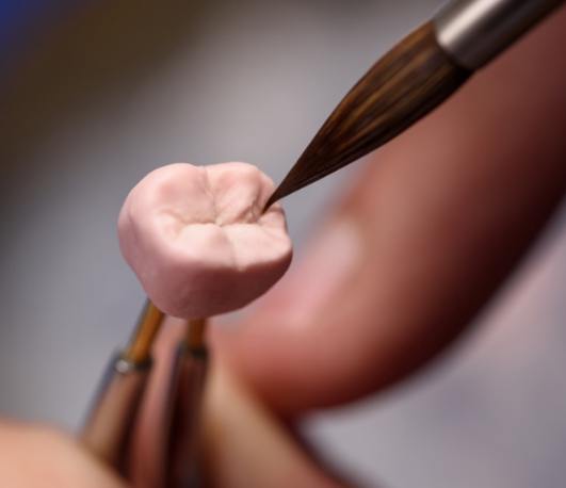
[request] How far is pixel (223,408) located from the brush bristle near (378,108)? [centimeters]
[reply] 5.0 centimeters
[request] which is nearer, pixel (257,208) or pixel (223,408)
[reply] Pixel (257,208)
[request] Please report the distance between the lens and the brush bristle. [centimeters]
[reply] 9.0 centimeters
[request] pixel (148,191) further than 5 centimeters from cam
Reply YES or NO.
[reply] YES
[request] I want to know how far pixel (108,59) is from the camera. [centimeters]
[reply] 11.6 centimeters
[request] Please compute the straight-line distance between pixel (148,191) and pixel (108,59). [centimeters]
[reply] 3.5 centimeters
